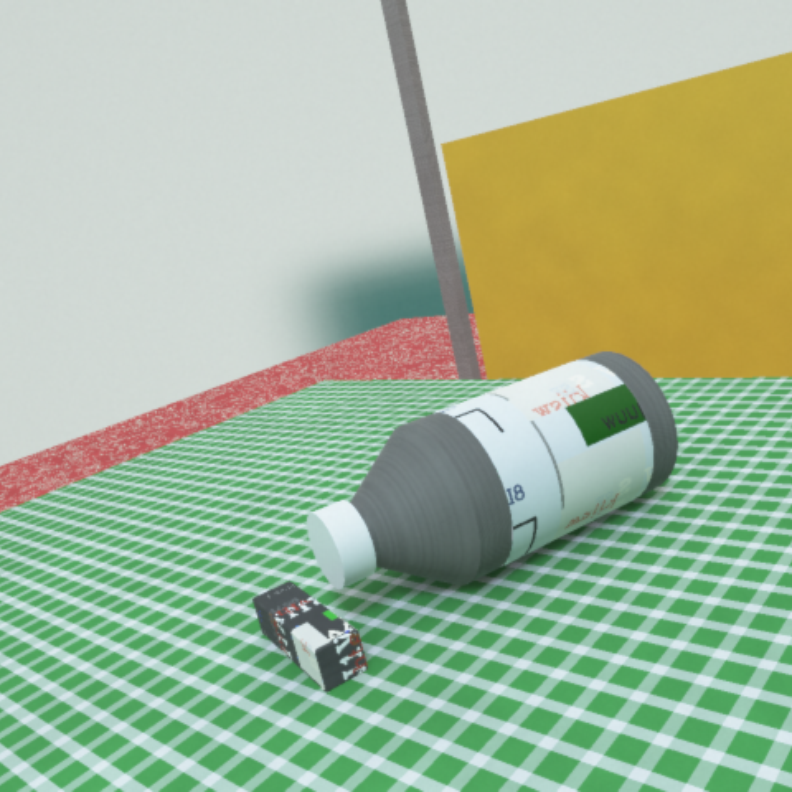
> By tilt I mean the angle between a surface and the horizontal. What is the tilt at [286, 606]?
0°
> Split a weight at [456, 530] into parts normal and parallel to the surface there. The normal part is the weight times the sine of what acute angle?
1°
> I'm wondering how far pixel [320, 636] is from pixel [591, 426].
130 mm
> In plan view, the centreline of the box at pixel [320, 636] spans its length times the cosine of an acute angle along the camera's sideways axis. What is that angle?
59°
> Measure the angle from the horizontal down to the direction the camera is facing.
13°
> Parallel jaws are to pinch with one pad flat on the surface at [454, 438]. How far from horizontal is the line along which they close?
59°
